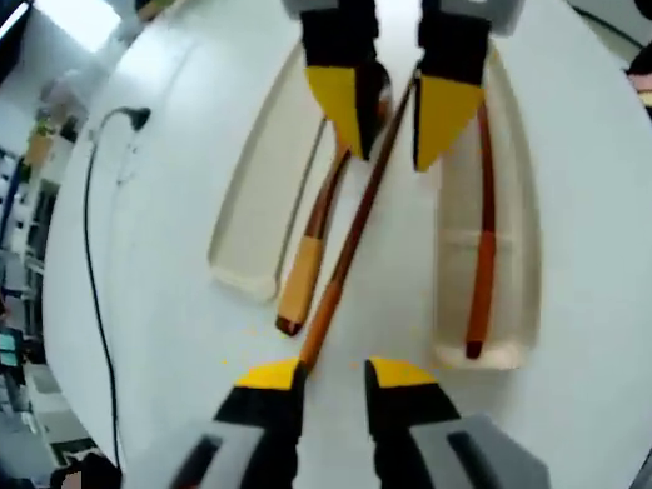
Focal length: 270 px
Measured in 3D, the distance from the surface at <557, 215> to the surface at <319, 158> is 0.150 m.
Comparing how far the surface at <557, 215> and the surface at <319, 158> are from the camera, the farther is the surface at <319, 158>.
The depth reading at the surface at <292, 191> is 0.159 m.
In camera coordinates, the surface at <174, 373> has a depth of 0.165 m.
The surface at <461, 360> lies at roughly 0.105 m from the camera.
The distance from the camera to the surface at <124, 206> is 0.235 m.
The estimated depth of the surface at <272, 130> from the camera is 0.177 m.
